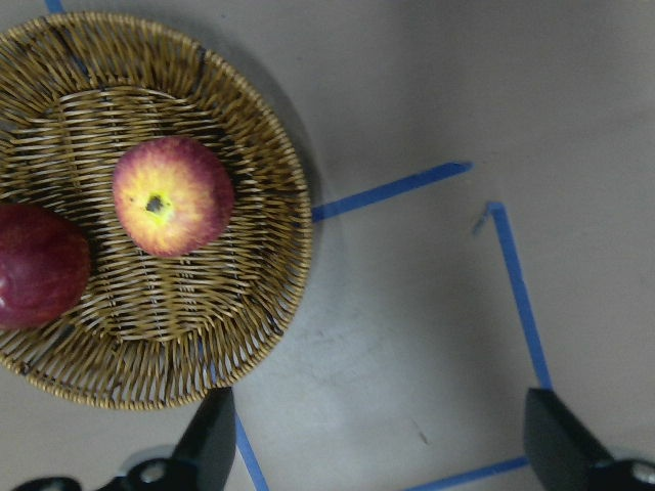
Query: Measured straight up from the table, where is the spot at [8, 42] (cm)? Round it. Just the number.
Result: 3
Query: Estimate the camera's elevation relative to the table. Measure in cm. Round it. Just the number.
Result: 33
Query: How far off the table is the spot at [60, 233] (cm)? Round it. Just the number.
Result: 4
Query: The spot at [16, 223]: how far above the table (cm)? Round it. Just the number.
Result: 5
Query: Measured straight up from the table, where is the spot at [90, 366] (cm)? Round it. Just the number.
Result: 2
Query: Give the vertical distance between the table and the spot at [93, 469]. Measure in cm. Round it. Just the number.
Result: 0
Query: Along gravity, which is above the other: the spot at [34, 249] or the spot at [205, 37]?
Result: spot at [34, 249]
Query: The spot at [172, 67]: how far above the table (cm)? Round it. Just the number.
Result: 2
